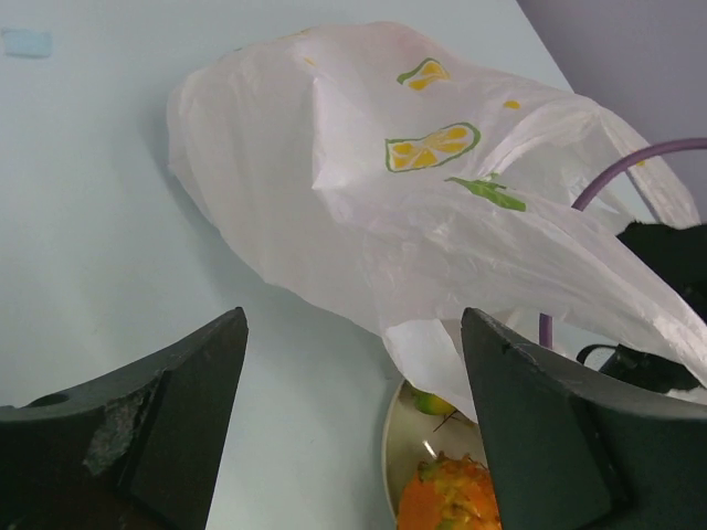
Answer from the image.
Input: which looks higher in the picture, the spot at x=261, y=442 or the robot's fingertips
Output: the robot's fingertips
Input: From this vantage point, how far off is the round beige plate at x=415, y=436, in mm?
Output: ~384 mm
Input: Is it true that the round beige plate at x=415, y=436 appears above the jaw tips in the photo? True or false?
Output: false
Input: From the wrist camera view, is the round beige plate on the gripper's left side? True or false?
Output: false
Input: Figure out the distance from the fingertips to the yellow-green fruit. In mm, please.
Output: ~271 mm
